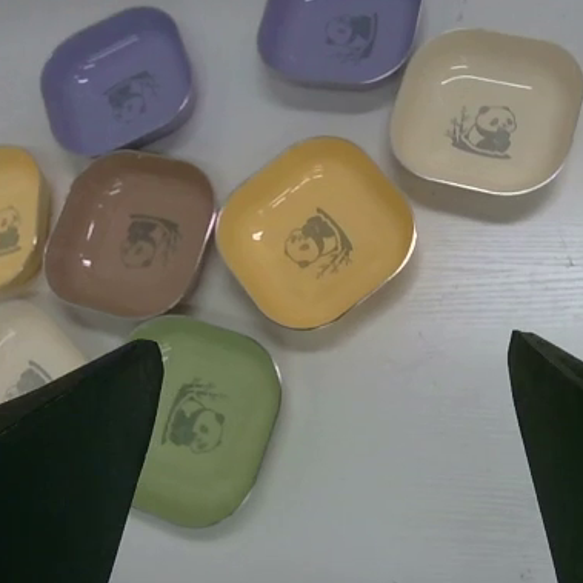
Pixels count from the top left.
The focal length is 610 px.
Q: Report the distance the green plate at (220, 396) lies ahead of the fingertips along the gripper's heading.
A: Approx. 0.151 metres.
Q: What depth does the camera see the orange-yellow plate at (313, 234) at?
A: I'd estimate 0.508 metres.
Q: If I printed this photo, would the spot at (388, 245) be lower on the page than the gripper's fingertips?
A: No.
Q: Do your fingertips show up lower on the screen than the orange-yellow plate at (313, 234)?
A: Yes.
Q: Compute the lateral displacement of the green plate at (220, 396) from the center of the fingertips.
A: Roughly 0.100 metres to the left for the green plate at (220, 396).
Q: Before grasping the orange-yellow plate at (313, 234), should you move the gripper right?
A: No
